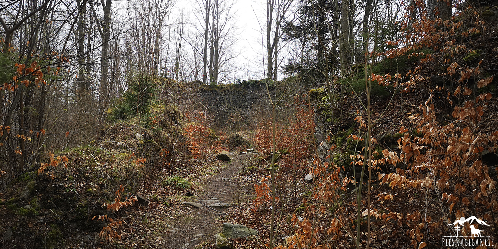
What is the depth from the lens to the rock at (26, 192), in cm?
361.9
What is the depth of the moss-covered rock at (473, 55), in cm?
416.8
